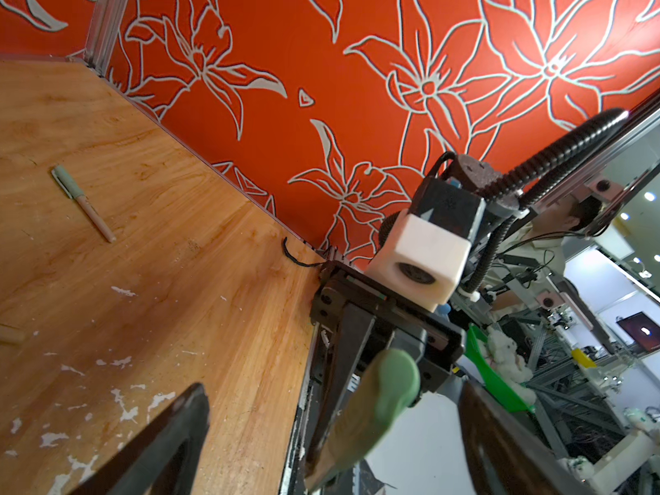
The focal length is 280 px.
The camera is separated from the tan pen @ (93, 216) by 39.5 cm.
The camera is separated from the surface at (516, 432) by 7.1 cm.
Between the surface at (615, 28) and the surface at (123, 360), the more distant from the lens is the surface at (615, 28).
The surface at (12, 457) has a depth from the camera of 23.2 cm.
The depth at the surface at (402, 54) is 58.4 cm.
From the viewpoint of this photo, the surface at (216, 405) is 36.1 cm away.
Seen from the camera, the surface at (15, 381) lies at a depth of 25.8 cm.
